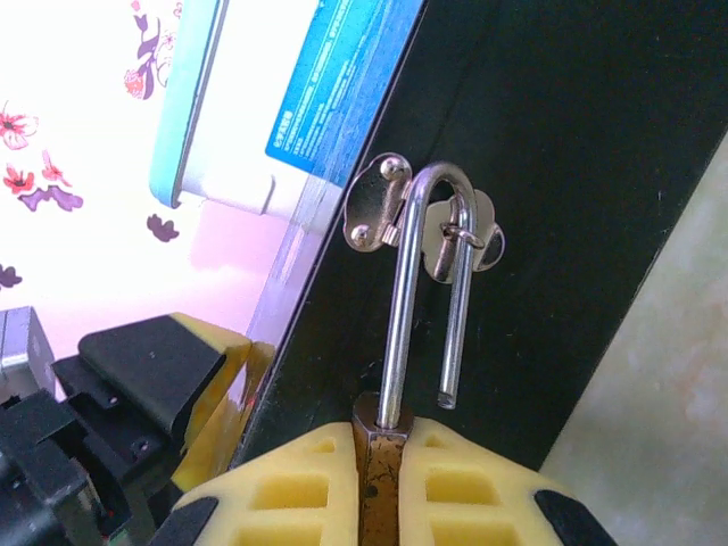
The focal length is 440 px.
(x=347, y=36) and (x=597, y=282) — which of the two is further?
(x=347, y=36)

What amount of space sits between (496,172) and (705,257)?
0.055m

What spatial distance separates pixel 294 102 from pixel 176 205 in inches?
4.56

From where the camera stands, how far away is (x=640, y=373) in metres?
0.111

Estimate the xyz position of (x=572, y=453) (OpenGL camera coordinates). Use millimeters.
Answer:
(57, -50, -121)

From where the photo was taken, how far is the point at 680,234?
4.53 inches

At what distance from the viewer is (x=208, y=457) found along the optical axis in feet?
0.618

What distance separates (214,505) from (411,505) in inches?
1.10

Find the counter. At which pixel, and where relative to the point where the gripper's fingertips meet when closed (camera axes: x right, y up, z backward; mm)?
(684, 433), offset (68, 1, -3)

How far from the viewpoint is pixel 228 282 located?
603mm

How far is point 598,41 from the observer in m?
0.103

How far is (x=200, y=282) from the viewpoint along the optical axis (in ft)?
1.966

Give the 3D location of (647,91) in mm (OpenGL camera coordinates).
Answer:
(70, 45, -109)

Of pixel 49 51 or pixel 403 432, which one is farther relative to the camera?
pixel 49 51

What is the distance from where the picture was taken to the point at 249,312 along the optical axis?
621 mm

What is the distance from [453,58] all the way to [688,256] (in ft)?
0.252

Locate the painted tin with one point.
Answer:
[592,137]

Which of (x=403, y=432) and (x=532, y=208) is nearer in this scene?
(x=403, y=432)

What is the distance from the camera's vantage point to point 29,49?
1.581 ft
